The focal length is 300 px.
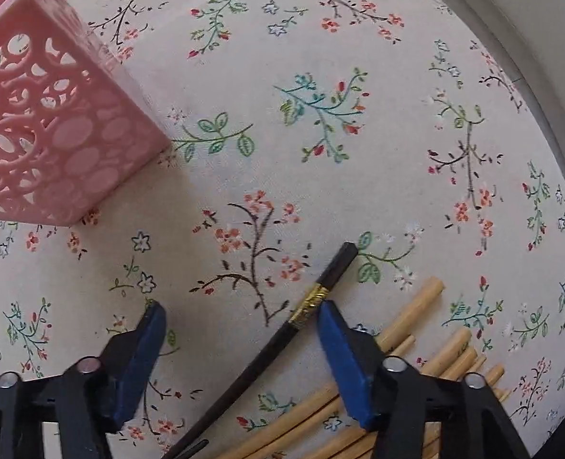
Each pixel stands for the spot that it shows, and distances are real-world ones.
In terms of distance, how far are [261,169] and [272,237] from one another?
0.097 ft

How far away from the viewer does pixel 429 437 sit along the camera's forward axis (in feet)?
0.385

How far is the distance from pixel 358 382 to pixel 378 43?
0.523 feet

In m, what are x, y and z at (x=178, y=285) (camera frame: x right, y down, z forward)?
(-0.045, 0.024, 0.121)

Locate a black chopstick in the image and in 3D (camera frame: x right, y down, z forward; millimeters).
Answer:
[255,368], at (-10, 60, 117)

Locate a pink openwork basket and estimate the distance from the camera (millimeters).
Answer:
[19,133], 49 millimeters

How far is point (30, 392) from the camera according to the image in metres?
0.052

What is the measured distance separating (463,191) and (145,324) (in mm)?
155

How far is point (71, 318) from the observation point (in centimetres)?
11.7

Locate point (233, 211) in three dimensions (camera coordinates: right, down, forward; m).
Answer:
(-0.021, -0.008, 0.124)

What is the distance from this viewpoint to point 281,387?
12.0 cm

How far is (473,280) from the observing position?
0.128 meters

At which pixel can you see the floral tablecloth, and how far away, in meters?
[292,66], 0.130 meters

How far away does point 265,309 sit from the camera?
12.2 centimetres

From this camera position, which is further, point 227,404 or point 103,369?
point 227,404

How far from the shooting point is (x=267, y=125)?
12.7cm

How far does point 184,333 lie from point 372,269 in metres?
0.087

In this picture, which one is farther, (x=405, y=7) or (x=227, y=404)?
(x=405, y=7)

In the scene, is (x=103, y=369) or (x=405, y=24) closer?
(x=103, y=369)

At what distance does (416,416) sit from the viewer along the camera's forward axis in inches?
2.24
